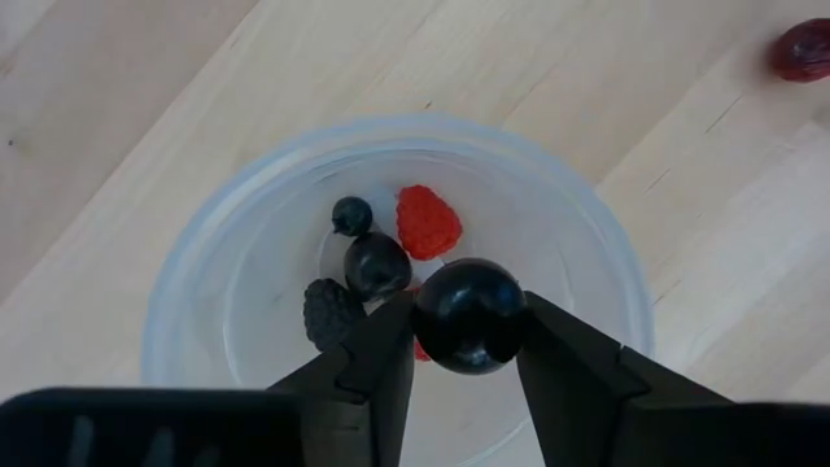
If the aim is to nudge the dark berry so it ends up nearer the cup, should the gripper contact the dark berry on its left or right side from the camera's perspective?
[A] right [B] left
[A]
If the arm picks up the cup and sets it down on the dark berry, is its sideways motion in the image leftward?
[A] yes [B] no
[B]
